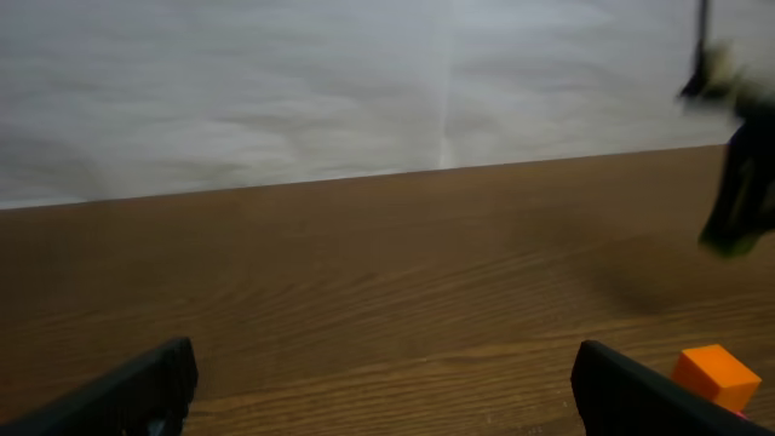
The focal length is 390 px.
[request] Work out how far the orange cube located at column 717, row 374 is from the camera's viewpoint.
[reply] 21.7 centimeters, roughly.
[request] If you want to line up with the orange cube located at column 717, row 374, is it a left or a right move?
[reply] From what I can see, right.
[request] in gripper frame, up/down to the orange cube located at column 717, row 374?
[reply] Around 10.0 centimeters down, I think.
